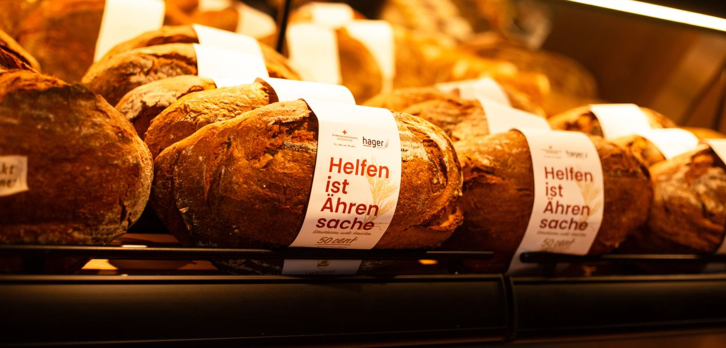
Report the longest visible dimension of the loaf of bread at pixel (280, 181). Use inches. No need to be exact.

~10 inches

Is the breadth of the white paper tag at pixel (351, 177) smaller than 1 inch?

no

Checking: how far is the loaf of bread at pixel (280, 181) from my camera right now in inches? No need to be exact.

~24 inches

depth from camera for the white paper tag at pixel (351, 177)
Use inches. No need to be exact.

~24 inches

